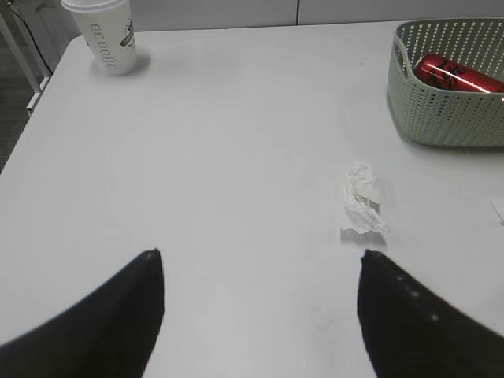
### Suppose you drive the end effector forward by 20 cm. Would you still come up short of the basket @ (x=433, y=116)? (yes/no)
Yes.

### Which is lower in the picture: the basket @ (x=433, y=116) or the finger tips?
The finger tips.

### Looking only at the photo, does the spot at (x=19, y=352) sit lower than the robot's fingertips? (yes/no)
Yes.

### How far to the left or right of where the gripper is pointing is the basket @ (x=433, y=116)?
Right by 0.208 m.

